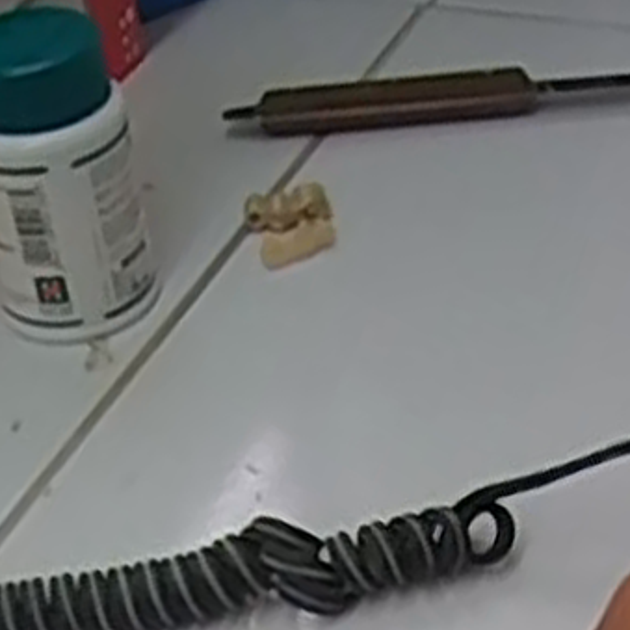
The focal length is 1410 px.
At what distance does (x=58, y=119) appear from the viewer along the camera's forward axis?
35.6 cm

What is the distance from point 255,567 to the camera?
0.302 metres

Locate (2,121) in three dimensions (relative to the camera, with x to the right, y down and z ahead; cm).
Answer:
(-7.9, -4.9, 35.7)

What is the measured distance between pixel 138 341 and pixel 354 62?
0.199m

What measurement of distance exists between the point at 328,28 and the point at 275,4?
0.025 meters

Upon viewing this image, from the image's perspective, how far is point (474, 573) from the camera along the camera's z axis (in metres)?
0.310

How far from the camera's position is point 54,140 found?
355 mm

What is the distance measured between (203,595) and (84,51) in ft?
0.465

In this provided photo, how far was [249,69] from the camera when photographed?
1.800 feet

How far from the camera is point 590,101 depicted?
18.39 inches

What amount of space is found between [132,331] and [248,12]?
0.210 m

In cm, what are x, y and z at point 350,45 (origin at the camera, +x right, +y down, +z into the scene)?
(1.4, -10.6, 55.1)

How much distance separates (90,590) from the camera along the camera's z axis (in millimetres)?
304

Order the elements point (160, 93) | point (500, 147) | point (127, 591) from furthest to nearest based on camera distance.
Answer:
1. point (160, 93)
2. point (500, 147)
3. point (127, 591)

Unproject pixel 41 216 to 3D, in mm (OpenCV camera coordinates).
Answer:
(-71, -26, 365)

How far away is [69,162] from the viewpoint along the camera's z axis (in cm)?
35.9

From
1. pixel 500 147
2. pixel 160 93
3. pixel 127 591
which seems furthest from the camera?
pixel 160 93

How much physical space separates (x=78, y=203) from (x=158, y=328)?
0.048m

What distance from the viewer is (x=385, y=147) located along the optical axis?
0.470 m

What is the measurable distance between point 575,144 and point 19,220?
0.187m

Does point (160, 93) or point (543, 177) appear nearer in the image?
point (543, 177)
